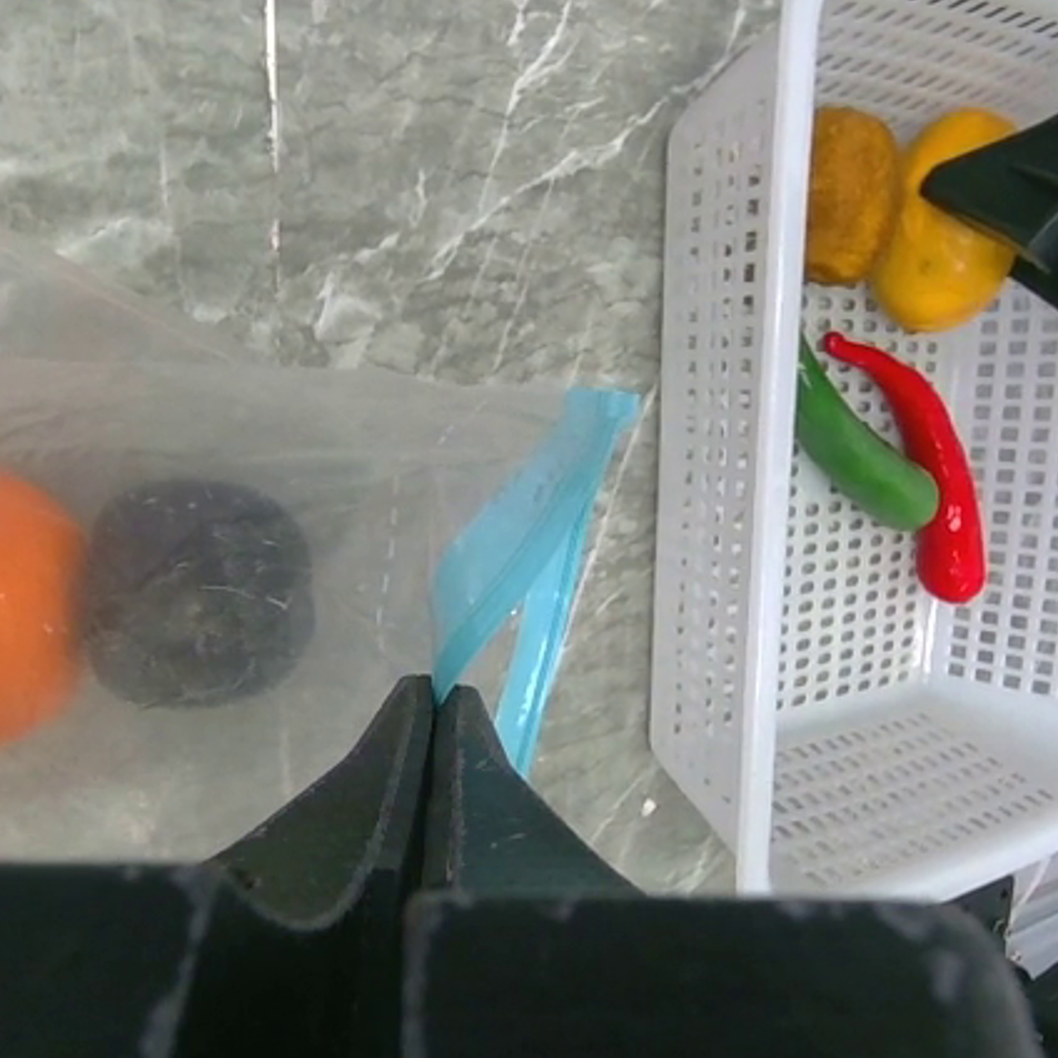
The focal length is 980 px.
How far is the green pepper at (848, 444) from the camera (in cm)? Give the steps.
Actual span ≈ 2.9 cm
Edge pixels: (821, 469), (869, 426)
Span in the image = √((869 - 821)² + (469 - 426)²) = 64 px
Depth = focal length × actual span / span in the image = 980 × 2.9 / 64 = 44.4 cm
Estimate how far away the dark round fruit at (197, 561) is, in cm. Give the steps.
Actual span ≈ 7.8 cm
Edge pixels: (197, 480), (197, 704)
Span in the image = 704 - 480 = 224 px
Depth = focal length × actual span / span in the image = 980 × 7.8 / 224 = 34.1 cm
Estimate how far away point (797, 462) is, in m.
0.450
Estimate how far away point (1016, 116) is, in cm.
42.8
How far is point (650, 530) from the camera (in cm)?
42.4
